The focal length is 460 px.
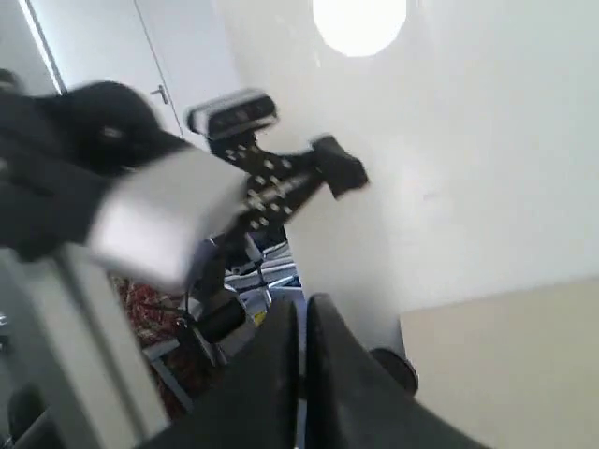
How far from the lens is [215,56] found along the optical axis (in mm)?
3156

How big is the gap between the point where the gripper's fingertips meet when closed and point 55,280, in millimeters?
87

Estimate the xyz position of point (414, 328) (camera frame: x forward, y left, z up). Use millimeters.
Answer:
(910, -229, -243)

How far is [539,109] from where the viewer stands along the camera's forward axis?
82.0 centimetres

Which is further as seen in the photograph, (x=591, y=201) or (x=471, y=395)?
(x=591, y=201)

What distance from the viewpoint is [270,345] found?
0.091 metres

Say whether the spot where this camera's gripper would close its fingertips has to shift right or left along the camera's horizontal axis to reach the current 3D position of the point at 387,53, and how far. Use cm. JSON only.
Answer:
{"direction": "right", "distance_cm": 15.8}

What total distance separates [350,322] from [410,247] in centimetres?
21.4

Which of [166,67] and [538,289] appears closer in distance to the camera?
[538,289]

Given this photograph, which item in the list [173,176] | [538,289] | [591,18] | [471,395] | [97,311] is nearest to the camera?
[173,176]

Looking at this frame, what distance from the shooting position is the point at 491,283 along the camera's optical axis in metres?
0.940

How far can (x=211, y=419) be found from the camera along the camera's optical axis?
0.220 ft

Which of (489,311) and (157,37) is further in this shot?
(157,37)

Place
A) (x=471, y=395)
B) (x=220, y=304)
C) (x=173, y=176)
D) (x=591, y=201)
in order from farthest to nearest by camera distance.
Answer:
1. (x=591, y=201)
2. (x=471, y=395)
3. (x=220, y=304)
4. (x=173, y=176)

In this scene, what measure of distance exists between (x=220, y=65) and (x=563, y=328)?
9.290 feet

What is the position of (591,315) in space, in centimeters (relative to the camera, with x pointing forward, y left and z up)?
(79.9, -50.3, -18.9)

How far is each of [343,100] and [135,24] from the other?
281.0cm

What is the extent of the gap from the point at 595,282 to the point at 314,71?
26.42 inches

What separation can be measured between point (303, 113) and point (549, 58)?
0.432 meters

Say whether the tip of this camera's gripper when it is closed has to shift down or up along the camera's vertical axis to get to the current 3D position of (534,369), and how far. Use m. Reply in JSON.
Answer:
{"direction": "down", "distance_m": 0.217}

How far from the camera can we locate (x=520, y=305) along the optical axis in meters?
0.887

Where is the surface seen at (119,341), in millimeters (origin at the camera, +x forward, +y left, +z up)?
(176, 67, -52)

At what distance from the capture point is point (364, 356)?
3.42 inches

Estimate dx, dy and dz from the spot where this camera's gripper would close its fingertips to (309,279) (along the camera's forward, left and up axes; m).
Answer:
(0.866, -0.023, -0.124)

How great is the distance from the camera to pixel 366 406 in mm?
70

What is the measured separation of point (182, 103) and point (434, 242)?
2743mm

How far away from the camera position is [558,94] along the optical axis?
31.81 inches
